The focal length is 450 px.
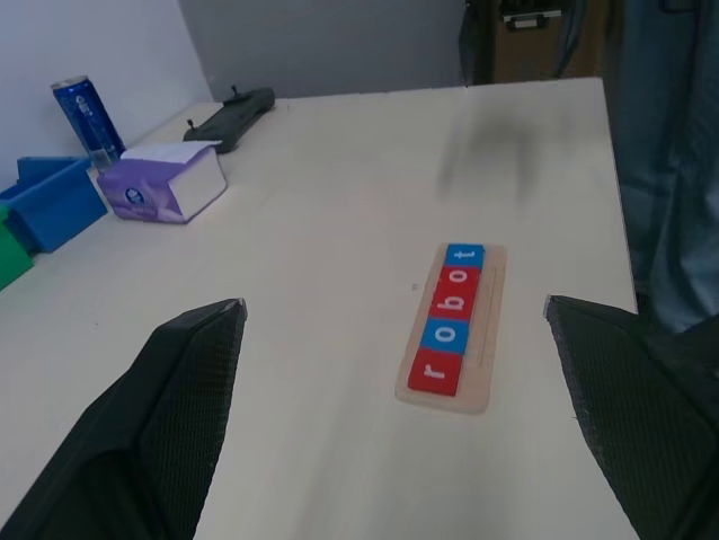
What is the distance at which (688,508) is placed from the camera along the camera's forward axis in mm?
62

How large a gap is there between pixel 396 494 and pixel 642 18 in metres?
0.99

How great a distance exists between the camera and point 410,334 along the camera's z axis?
0.32 meters

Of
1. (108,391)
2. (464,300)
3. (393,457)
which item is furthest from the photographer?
(464,300)

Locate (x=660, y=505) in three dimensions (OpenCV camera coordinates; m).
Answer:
(0.046, 0.036, 0.066)

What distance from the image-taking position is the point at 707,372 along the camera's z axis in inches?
2.55

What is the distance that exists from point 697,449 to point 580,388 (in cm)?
2.8

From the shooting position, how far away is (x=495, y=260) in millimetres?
369

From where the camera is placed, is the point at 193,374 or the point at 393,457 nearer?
the point at 193,374

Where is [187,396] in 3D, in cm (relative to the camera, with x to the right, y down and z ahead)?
(-2.7, 2.0, 7.0)

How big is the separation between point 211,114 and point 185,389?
0.87 m

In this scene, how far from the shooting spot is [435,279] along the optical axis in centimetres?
36.5

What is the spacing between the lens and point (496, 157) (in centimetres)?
50.3

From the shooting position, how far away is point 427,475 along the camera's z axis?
243mm

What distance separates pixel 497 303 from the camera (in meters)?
0.33

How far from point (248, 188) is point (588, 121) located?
428mm

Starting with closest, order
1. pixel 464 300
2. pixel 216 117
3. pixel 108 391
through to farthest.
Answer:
1. pixel 108 391
2. pixel 464 300
3. pixel 216 117

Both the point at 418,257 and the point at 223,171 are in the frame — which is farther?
the point at 223,171

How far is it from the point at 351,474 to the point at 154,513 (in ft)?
0.69

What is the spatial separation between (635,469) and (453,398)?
209 mm

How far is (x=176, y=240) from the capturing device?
1.642 ft

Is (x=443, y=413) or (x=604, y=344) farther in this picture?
(x=443, y=413)

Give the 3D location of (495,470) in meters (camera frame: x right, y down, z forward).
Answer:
(0.074, 0.109, 0.239)
